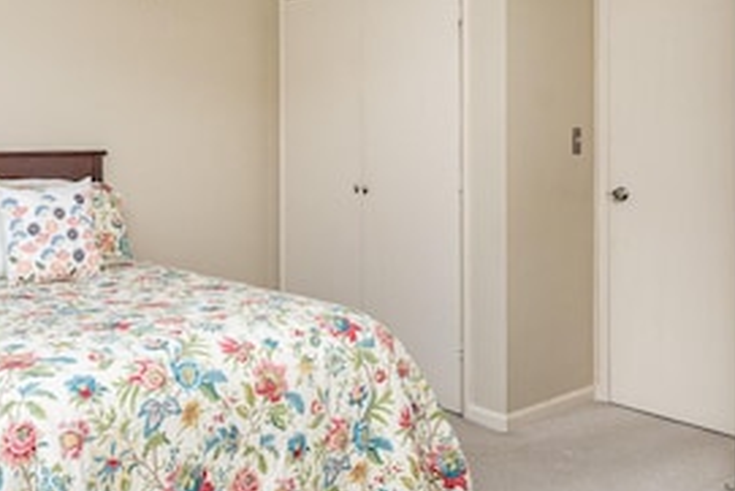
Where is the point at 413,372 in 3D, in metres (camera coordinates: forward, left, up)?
(2.70, -0.12, -0.37)

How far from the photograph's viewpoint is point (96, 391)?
6.35ft

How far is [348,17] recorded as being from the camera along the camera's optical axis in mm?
4302

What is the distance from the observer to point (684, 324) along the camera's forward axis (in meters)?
4.08

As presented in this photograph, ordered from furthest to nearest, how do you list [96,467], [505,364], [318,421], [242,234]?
1. [242,234]
2. [505,364]
3. [318,421]
4. [96,467]

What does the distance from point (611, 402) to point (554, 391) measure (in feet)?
1.18

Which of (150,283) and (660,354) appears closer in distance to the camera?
(150,283)

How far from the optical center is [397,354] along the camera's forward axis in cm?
266

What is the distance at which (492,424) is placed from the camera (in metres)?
3.91

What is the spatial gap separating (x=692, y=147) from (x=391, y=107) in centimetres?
130

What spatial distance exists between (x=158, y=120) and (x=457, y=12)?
155 cm

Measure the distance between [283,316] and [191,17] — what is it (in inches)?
93.7

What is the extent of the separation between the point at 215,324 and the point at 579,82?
7.94 ft

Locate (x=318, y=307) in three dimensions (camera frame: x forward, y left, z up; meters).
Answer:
(2.61, 0.15, -0.18)

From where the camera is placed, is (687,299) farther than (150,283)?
Yes

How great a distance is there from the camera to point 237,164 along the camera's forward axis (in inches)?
182

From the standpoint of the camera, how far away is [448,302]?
405 cm

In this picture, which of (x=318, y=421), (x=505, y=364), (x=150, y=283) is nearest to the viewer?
(x=318, y=421)

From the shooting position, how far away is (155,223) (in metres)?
4.30

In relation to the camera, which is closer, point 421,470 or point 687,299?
point 421,470

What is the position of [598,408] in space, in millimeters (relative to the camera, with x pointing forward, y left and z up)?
(4281, -1011, -715)

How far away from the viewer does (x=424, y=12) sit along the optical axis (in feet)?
13.0

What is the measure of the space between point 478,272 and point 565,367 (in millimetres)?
651
